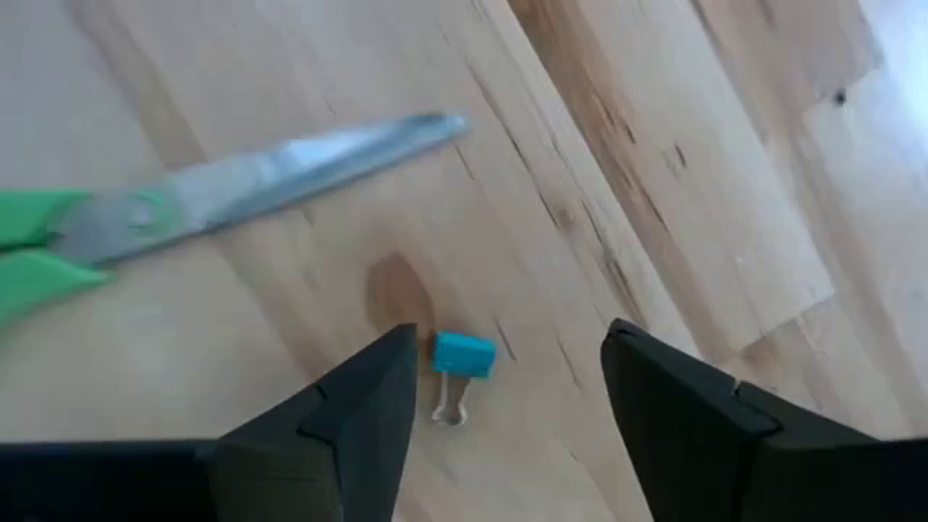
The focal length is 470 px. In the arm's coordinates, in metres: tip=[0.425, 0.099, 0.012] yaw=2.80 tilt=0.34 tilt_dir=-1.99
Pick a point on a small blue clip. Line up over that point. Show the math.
Small blue clip: pixel (464, 355)
Where the gripper would land: (511, 330)
Error right in the picture ≈ -0.013 m
Error up in the picture ≈ -0.007 m
Picture right, in the arm's axes = (cos(yaw), sin(yaw)) = (cos(2.80), sin(2.80)) = (-0.942, 0.335)
Picture up, in the arm's axes = (-sin(yaw), cos(yaw)) = (-0.335, -0.942)
Move = error right · picture right + error up · picture up = -0.013 · (-0.942, 0.335) + (-0.007) · (-0.335, -0.942) = (0.015, 0.002) m
Goal = tip + move = (0.425, 0.099) + (0.015, 0.002) = (0.440, 0.101) m
Length of the move = √(0.015² + 0.002²) = 0.015 m
Lined up already (within 0.02 m)? 0.015 < 0.02, so yes
